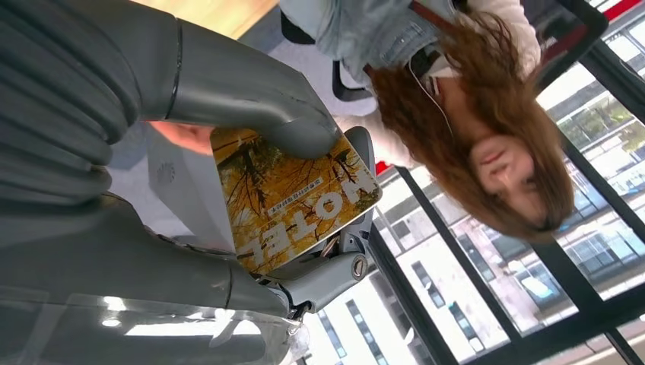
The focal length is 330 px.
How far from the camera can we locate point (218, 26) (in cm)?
54.5

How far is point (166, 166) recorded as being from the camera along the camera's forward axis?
1.313 metres

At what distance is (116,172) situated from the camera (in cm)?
202.3

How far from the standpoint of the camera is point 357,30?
760 millimetres

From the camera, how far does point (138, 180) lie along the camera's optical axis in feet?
7.260

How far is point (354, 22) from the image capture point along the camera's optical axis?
758 millimetres

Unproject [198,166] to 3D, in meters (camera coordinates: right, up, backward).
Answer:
(-0.535, 0.091, -1.428)

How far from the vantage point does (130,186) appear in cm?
221.4

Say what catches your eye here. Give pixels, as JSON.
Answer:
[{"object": "yellow room key card", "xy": [293, 199]}]

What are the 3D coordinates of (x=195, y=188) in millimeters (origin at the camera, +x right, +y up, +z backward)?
(-510, -5, -1321)
